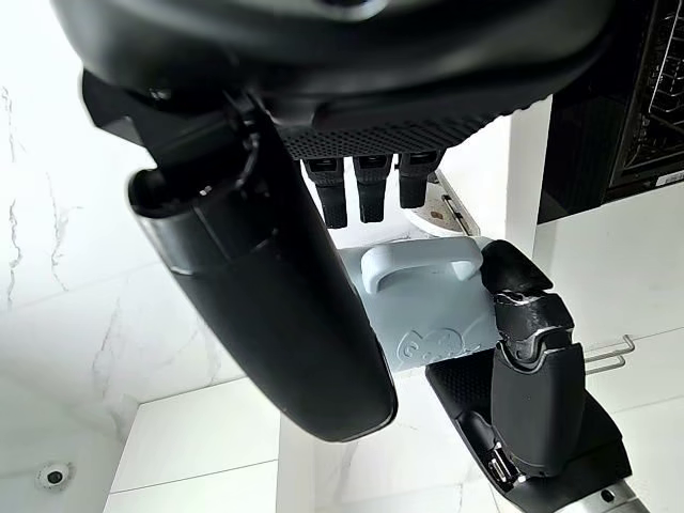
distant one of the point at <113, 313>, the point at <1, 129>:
The point at <113, 313>
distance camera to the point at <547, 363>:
13.8 cm
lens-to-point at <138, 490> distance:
96.1 cm
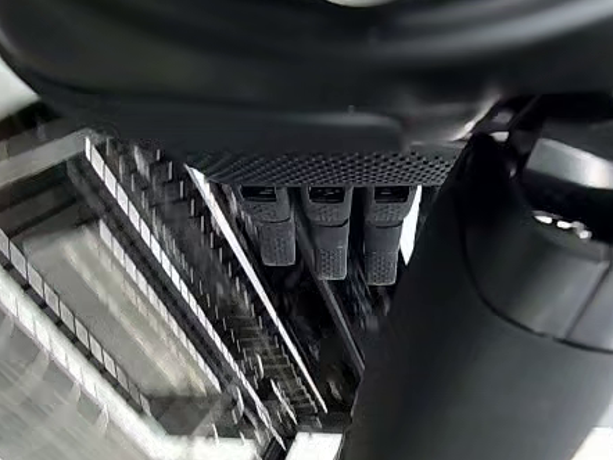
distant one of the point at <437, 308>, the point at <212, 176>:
The point at <212, 176>
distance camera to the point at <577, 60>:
4.4 cm
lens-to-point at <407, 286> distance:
7.2 cm
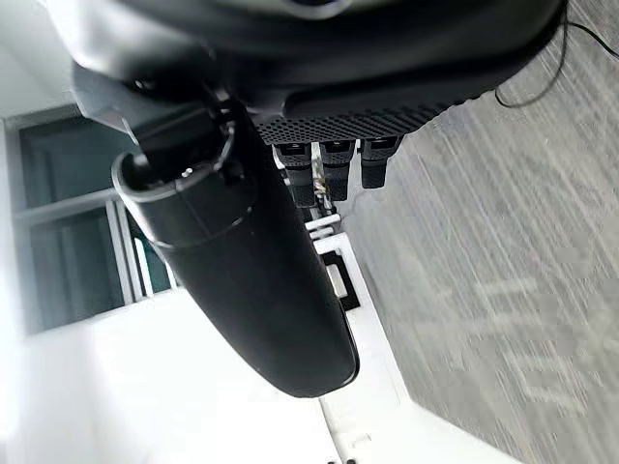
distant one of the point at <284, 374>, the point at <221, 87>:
The point at <284, 374>
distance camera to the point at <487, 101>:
84.1 cm
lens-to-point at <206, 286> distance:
6.0 cm
